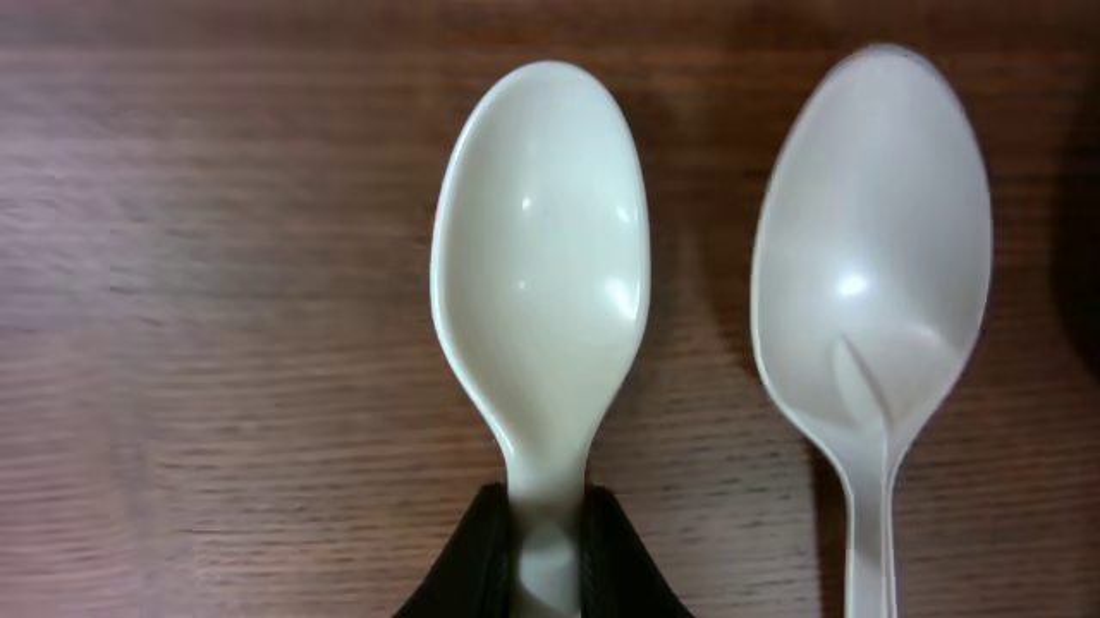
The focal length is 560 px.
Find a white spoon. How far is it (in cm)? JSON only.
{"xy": [873, 294], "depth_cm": 8.4}
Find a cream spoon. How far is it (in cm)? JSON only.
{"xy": [540, 258], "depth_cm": 8.3}
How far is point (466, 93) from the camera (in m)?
0.089
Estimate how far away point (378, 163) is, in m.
0.091
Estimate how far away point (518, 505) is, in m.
0.088
